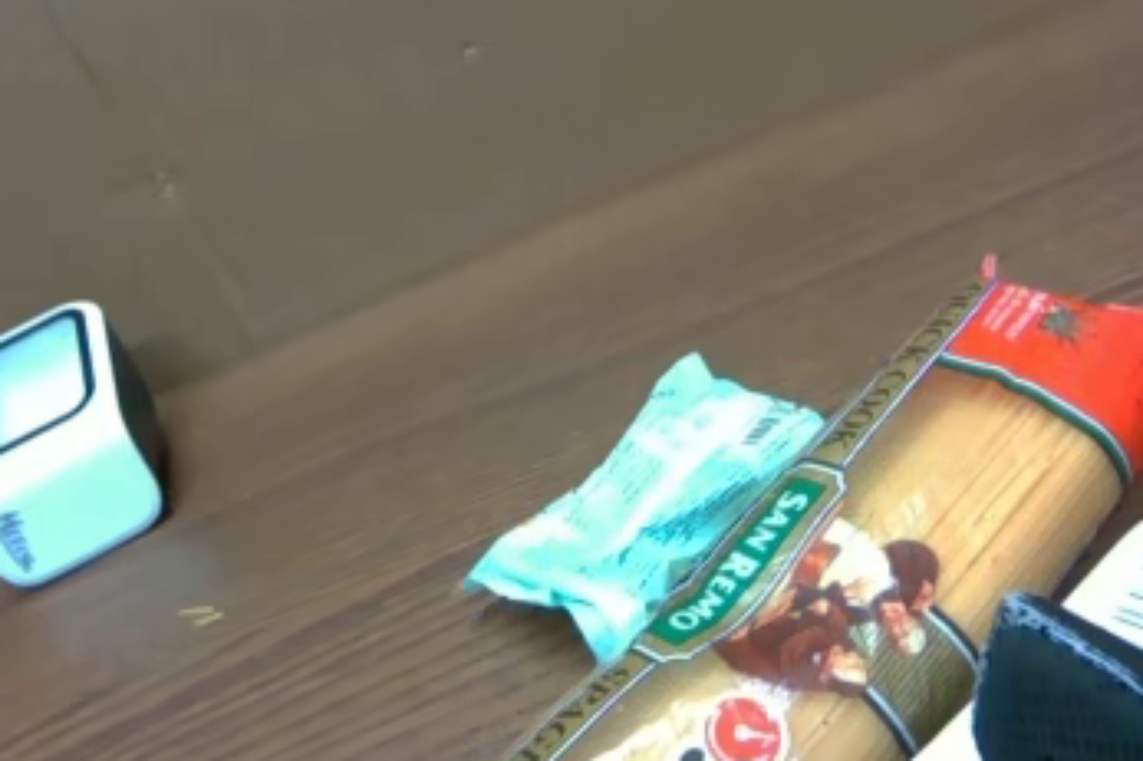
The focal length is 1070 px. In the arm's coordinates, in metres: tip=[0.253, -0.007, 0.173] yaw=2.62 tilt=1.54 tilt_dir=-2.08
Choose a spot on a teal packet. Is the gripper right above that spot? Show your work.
Teal packet: pixel (607, 548)
Spot straight below the gripper: below the picture
Error right in the picture ~ -0.022 m
Error up in the picture ~ 0.202 m
Picture right, in the arm's axes = (cos(yaw), sin(yaw)) = (cos(2.62), sin(2.62)) = (-0.867, 0.498)
Picture up, in the arm's axes = (-sin(yaw), cos(yaw)) = (-0.498, -0.867)
Move = error right * picture right + error up * picture up = -0.022 * (-0.867, 0.498) + 0.202 * (-0.498, -0.867) = (-0.082, -0.186) m
Target = tip + move = (0.253, -0.007) + (-0.082, -0.186) = (0.171, -0.193) m
Length of the move = sqrt((-0.082)**2 + (-0.186)**2) = 0.203 m
Lined up (within 0.02 m)? 0.203 >= 0.02, so no
